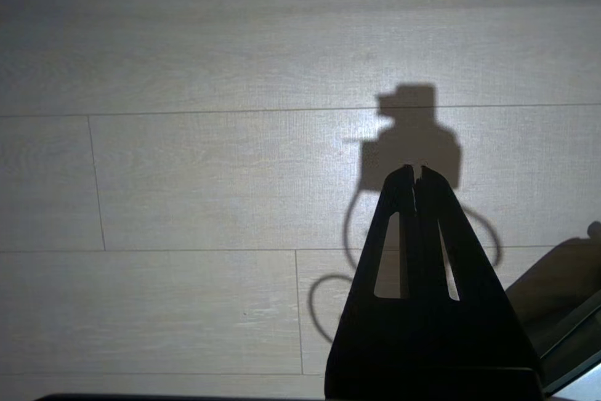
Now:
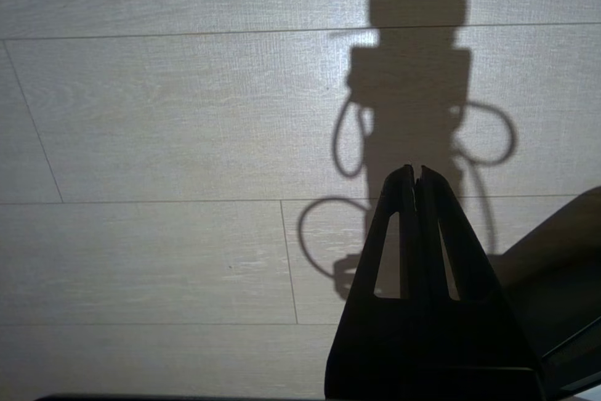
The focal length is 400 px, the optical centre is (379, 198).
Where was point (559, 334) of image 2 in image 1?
[539, 351]
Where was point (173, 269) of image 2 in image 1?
[192, 315]
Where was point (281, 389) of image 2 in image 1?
out of view
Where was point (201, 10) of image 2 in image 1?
[245, 94]
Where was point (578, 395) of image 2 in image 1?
[557, 395]
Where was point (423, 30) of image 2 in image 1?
[417, 110]
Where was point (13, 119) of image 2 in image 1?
[80, 177]
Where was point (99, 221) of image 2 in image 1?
[133, 268]
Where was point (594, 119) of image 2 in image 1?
[560, 180]
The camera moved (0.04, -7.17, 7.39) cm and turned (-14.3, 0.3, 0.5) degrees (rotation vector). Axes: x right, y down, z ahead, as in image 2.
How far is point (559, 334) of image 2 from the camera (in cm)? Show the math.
In image 1: (539, 351)
Lens distortion: small
Corrected for the turn = (539, 351) rotated by (14.3, -0.3, -0.5) degrees = (528, 243)
Parallax in y = 243 - 334 = -91 px
Pixels from centre = 243 - 198 = 45 px
Depth = (focal length * move down - pixels from centre * move ahead) / parallax = (400 * (-7.17) - 45 * 7.39) / (-91) = (-2868 - 332.55) / (-91) = -3200.55 / (-91) = 35.2 cm
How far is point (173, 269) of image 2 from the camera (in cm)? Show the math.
In image 1: (192, 315)
Lens distortion: small
Corrected for the turn = (192, 315) rotated by (14.3, -0.3, -0.5) degrees = (198, 214)
Parallax in y = 214 - 269 = -55 px
Pixels from centre = 214 - 198 = 16 px
Depth = (focal length * move down - pixels from centre * move ahead) / parallax = (400 * (-7.17) - 16 * 7.39) / (-55) = (-2868 - 118.24) / (-55) = -2986.24 / (-55) = 54.3 cm
